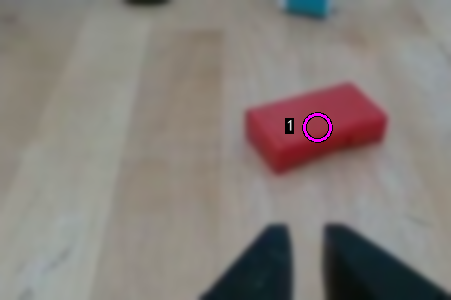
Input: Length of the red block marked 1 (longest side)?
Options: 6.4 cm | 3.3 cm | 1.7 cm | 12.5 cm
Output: 6.4 cm
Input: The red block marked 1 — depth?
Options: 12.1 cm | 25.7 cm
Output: 25.7 cm
